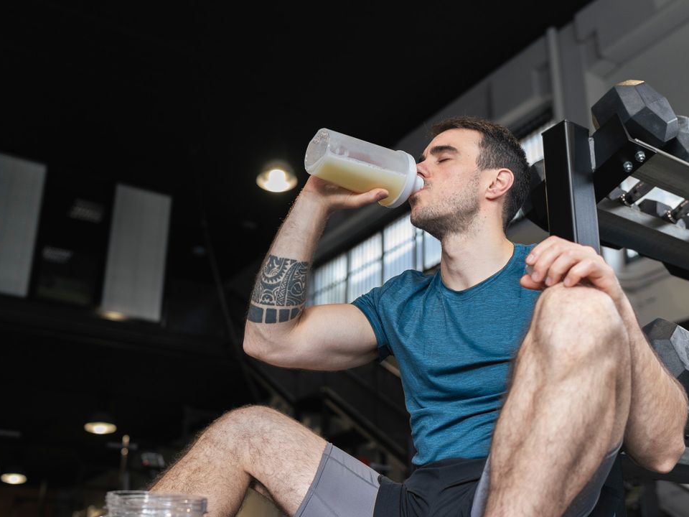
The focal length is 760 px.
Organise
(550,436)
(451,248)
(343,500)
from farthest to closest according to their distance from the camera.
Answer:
(451,248), (343,500), (550,436)

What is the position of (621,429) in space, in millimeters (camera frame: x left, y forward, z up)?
(-323, 869, -198)

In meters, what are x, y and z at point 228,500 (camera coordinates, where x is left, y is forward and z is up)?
(0.17, 1.13, -0.36)

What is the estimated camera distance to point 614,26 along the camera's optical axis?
12.8ft

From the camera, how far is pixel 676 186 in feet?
4.44

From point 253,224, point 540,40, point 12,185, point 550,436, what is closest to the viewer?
point 550,436

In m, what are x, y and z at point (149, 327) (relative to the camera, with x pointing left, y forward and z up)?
(1.57, 6.23, -0.55)

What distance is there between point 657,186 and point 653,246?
0.15 meters

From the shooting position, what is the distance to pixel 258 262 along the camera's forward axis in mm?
7830

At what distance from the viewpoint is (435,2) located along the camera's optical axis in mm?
4215

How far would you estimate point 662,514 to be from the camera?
3.34 metres

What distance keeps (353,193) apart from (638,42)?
3033 mm

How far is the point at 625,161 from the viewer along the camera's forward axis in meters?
1.23

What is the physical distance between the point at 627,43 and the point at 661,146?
286cm

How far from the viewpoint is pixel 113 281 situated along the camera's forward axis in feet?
19.7

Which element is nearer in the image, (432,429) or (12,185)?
(432,429)

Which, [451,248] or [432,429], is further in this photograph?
[451,248]

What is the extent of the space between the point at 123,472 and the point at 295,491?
374cm

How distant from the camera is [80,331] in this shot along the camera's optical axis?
19.7 ft

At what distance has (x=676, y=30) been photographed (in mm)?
3689

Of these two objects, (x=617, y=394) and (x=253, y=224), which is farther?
(x=253, y=224)

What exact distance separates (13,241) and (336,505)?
5077 mm

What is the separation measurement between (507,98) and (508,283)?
345 cm
